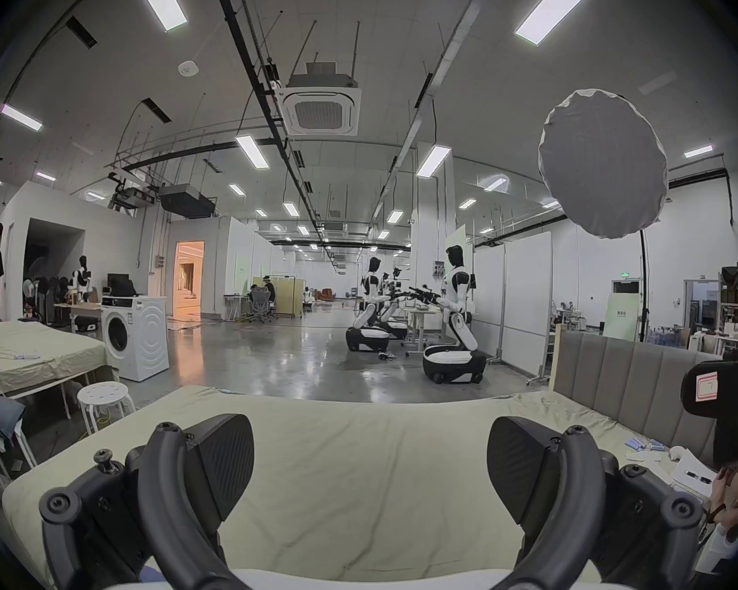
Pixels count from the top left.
**What's the depth of the point at (464, 299) in this frame? A rough figure will do.**
about 255 centimetres

**i need the depth for the point at (375, 381)
A rough figure will do.**
about 269 centimetres

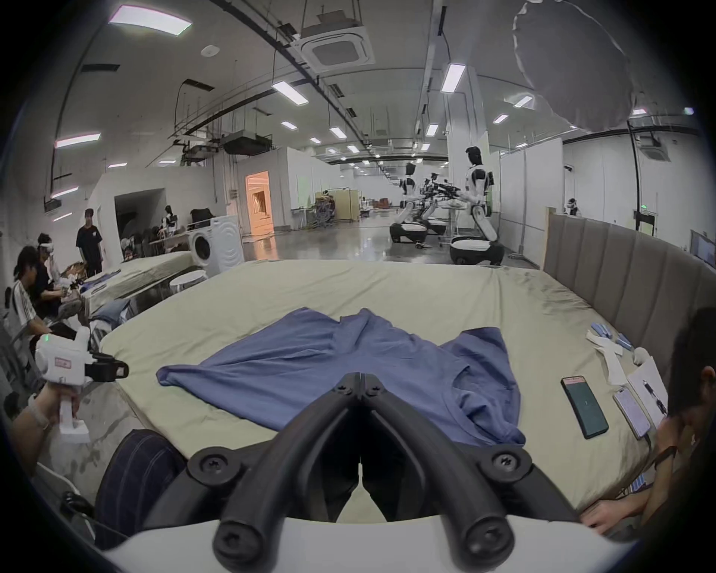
**What's the depth of the point at (304, 402) in this frame? A rough figure will do.**
about 33 centimetres

**i need the depth for the point at (342, 133)
A rough figure will do.**
about 665 centimetres

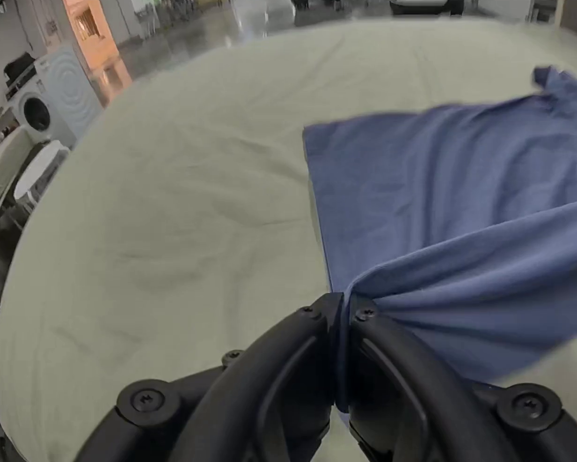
**What's the depth of the point at (219, 172) in this frame? A rough figure will do.**
about 35 centimetres

**i need the depth for the point at (492, 79)
A rough figure will do.**
about 33 centimetres

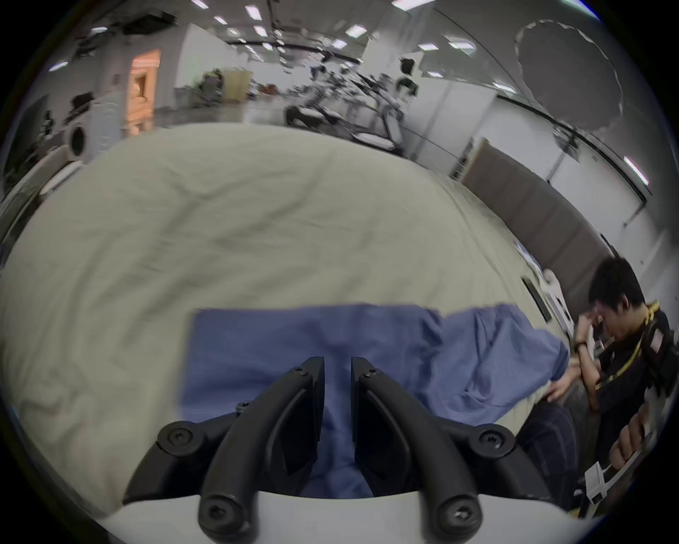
**What's the depth of the point at (465, 207) in this frame? A rough figure will do.**
about 67 centimetres

**i need the depth for the point at (450, 351)
A rough figure will do.**
about 18 centimetres

